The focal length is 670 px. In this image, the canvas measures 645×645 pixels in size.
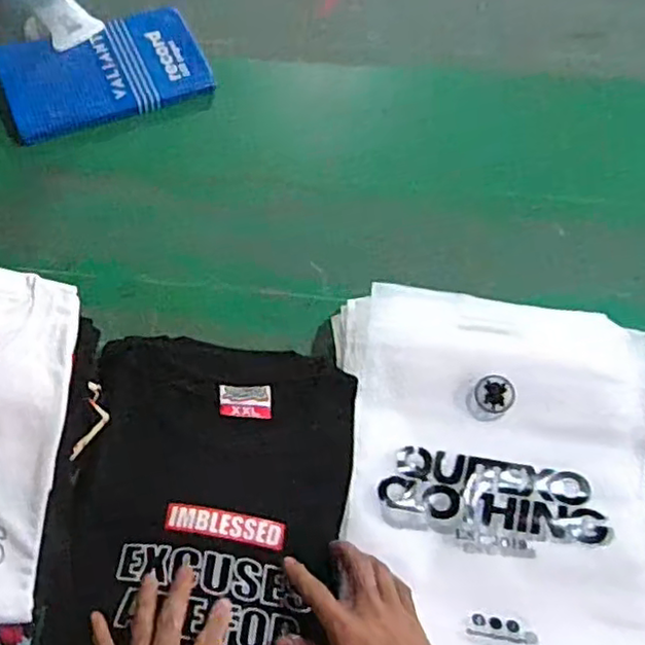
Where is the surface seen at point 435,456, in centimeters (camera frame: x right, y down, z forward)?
(10.1, 13.0, 67.6)

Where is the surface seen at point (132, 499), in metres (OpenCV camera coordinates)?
(-0.177, 0.166, 0.595)

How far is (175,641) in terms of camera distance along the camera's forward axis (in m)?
0.51

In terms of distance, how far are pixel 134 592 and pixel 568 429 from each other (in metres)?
0.43

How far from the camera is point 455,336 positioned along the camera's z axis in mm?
717

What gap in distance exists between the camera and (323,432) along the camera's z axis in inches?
25.51

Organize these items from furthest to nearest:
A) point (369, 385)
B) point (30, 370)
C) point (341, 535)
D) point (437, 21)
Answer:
1. point (437, 21)
2. point (369, 385)
3. point (341, 535)
4. point (30, 370)

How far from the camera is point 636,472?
0.69 m

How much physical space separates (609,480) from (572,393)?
0.278 ft

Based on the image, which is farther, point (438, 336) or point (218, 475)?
point (438, 336)

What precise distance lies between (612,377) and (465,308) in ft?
0.49

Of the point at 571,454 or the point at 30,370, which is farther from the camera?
the point at 571,454

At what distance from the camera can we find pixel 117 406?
24.38 inches

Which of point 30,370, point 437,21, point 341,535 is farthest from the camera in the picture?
point 437,21

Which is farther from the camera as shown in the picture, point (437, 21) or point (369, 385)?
point (437, 21)

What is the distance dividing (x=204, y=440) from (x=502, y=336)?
31.2 centimetres

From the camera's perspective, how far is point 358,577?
55.3 centimetres

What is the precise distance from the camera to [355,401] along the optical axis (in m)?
0.68

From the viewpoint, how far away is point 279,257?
0.81m

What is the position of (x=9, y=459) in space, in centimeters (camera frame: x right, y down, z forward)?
(-24.4, 10.8, 48.3)

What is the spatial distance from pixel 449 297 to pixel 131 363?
330 millimetres

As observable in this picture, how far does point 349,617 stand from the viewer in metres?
0.53

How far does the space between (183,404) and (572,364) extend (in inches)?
14.86
